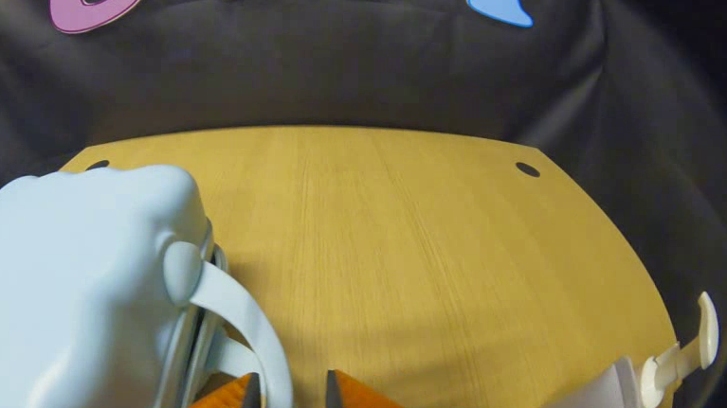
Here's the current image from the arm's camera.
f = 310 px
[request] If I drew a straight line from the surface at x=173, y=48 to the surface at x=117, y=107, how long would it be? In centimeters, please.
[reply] roughly 20.1cm
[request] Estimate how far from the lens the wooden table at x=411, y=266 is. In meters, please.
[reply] Approximately 0.301m.
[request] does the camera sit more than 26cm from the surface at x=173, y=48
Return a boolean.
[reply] True
